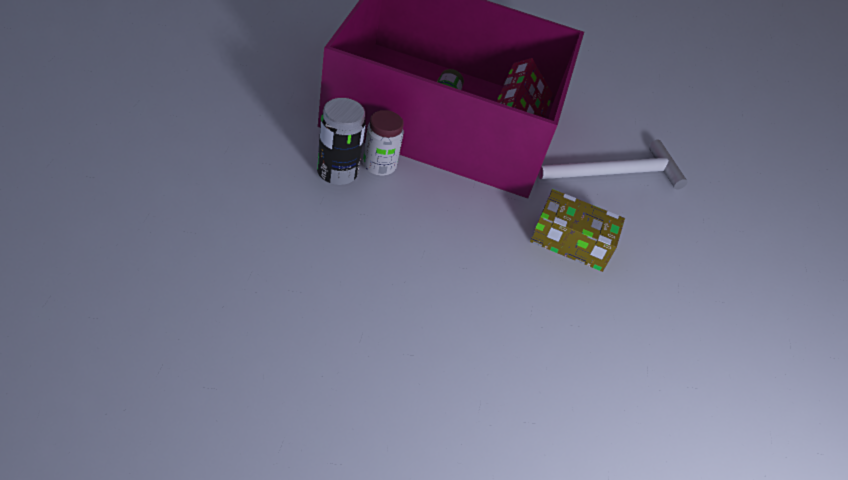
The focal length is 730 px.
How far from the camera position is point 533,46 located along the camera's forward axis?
4.635ft

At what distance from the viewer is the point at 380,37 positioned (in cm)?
150.0

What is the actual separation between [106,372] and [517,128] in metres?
0.71

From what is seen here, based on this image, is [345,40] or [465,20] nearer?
[345,40]

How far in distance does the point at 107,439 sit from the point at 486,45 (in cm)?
97.6

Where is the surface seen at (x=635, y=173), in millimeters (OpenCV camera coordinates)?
(402, -126, 1392)

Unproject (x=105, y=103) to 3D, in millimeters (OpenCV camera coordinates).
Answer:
(-552, -236, 1269)

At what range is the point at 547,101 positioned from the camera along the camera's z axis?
54.82 inches

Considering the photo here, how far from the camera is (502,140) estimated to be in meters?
1.22

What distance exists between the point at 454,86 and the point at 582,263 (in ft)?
1.41

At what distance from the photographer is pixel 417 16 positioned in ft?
4.73

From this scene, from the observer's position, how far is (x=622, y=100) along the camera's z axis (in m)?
1.54

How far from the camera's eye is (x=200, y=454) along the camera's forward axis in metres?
0.90

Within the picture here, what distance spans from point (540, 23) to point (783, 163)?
1.919ft

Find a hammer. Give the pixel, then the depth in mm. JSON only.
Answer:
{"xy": [621, 167], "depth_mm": 1363}

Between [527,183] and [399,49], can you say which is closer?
[527,183]

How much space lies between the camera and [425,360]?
104.1 cm

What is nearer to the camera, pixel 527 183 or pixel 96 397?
pixel 96 397
